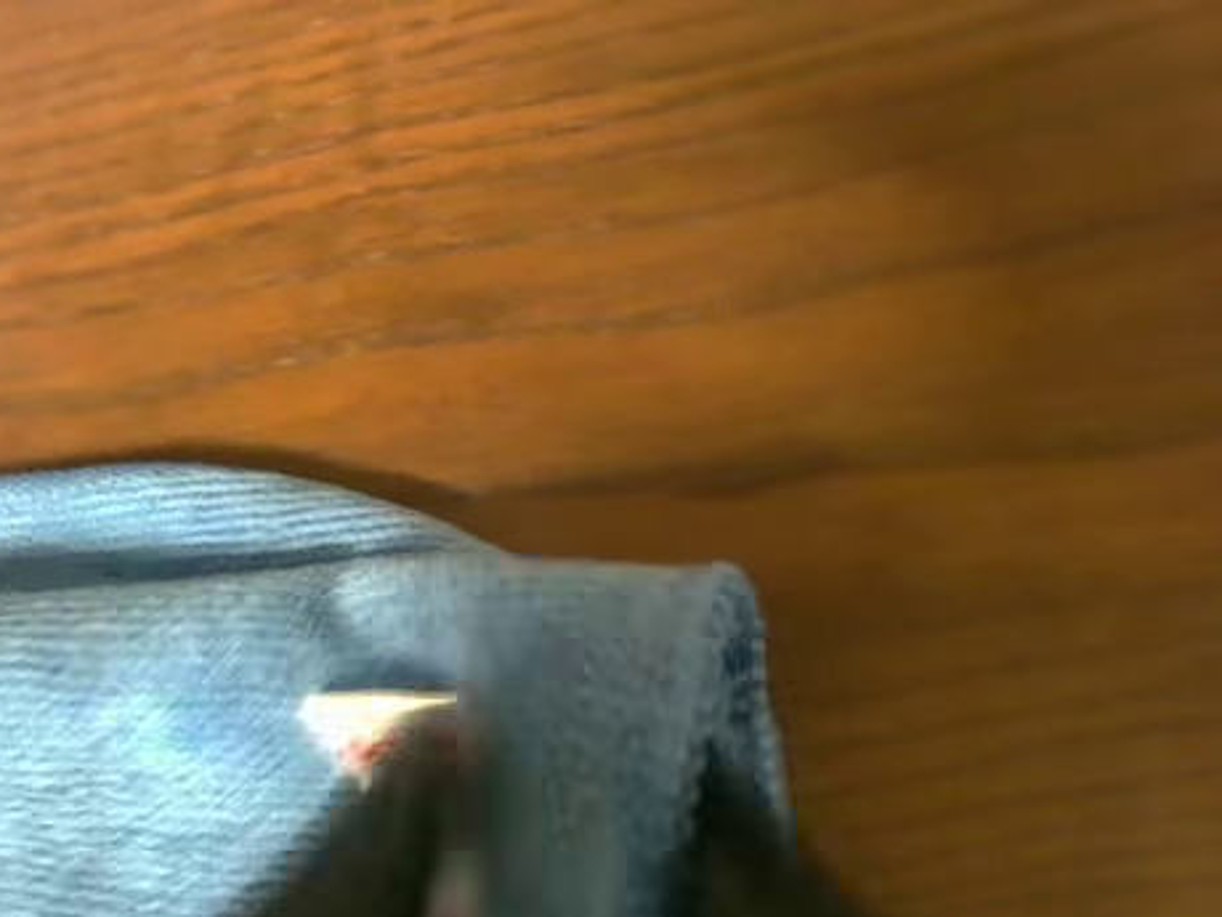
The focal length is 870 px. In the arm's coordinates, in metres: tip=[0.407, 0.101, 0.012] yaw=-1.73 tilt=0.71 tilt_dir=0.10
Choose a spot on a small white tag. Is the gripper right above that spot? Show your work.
Small white tag: at (378, 716)
Where the gripper would land: (532, 791)
Error right in the image ≈ -0.021 m
Error up in the image ≈ 0.008 m
Image right, in the arm's axes = (cos(yaw), sin(yaw)) = (cos(-1.73), sin(-1.73)) = (-0.159, -0.987)
Image up, in the arm's axes = (-sin(yaw), cos(yaw)) = (0.987, -0.159)
Move = error right × image right + error up × image up = -0.021 × (-0.159, -0.987) + 0.008 × (0.987, -0.159) = (0.011, 0.019) m
Goal = tip + move = (0.407, 0.101) + (0.011, 0.019) = (0.418, 0.120) m
Length of the move = √(0.011² + 0.019²) = 0.022 m
Lined up (within 0.02 m)? 0.022 ≥ 0.02, so no
